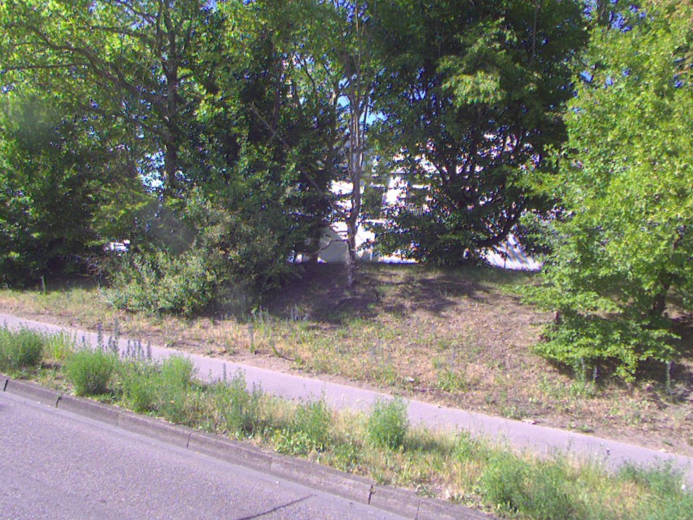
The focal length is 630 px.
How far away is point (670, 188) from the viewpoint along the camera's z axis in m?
8.76

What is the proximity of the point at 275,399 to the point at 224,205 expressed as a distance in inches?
319

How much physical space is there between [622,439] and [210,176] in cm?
1214

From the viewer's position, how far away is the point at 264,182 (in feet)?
52.9

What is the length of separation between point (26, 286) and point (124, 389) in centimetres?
1182

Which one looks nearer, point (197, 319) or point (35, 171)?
point (197, 319)

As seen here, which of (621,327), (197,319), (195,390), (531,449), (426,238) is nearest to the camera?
(531,449)

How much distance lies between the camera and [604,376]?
10036 millimetres

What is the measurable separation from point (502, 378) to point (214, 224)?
7530 millimetres

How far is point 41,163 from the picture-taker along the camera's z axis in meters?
17.1

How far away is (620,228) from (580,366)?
8.55ft

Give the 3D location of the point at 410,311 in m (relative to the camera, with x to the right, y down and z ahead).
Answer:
(1.31, 1.03, 13.13)

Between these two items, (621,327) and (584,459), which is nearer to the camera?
(584,459)

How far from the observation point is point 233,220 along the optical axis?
14.0 m

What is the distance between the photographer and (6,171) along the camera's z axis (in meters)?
15.5

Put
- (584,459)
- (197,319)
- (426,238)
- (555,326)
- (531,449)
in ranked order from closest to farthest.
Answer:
(584,459), (531,449), (555,326), (197,319), (426,238)

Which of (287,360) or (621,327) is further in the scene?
(287,360)

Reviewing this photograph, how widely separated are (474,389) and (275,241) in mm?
6221

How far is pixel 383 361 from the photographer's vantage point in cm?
1036

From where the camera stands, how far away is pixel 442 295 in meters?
13.7

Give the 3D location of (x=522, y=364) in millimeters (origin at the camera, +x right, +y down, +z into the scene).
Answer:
(2903, 1679, 10611)

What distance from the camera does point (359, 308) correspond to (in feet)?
44.1

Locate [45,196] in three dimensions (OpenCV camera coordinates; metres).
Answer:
(-7.58, -1.53, 15.65)
